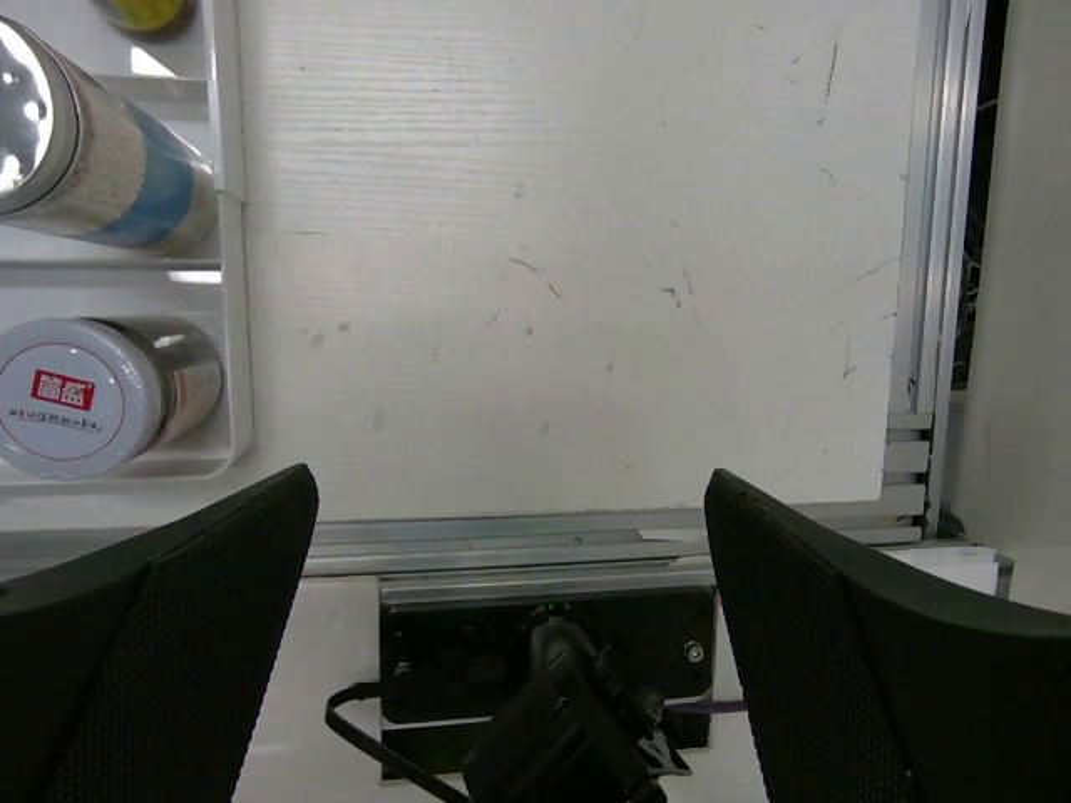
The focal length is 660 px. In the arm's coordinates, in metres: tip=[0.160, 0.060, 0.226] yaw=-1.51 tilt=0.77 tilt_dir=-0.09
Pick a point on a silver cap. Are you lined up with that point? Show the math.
Silver cap: at (39, 117)
Going straight down, the gripper lands at: (469, 391)
Error right in the picture ≈ -0.125 m
Error up in the picture ≈ 0.093 m
Picture right, in the arm's axes = (cos(yaw), sin(yaw)) = (cos(-1.51), sin(-1.51)) = (0.061, -0.998)
Picture up, in the arm's axes = (-sin(yaw), cos(yaw)) = (0.998, 0.061)
Move = error right × picture right + error up × picture up = -0.125 × (0.061, -0.998) + 0.093 × (0.998, 0.061) = (0.085, 0.130) m
New position = tip + move = (0.160, 0.060) + (0.085, 0.130) = (0.245, 0.190) m
Distance to move = √(0.085² + 0.130²) = 0.155 m
Lined up (within 0.02 m)? 0.155 ≥ 0.02, so no
